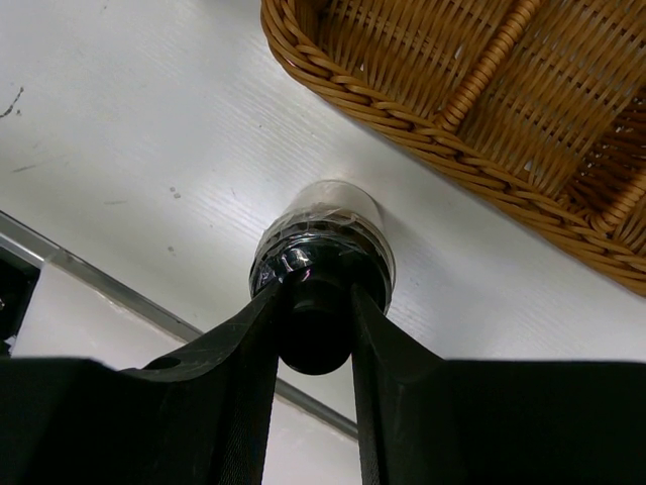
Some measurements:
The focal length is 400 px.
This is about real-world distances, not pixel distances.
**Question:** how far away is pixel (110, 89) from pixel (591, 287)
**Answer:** 33.2 cm

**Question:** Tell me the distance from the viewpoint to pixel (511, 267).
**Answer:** 25.3 cm

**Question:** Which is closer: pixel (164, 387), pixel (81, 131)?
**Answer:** pixel (164, 387)

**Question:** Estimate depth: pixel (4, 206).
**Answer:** 28.0 cm

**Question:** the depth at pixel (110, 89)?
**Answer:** 24.8 cm

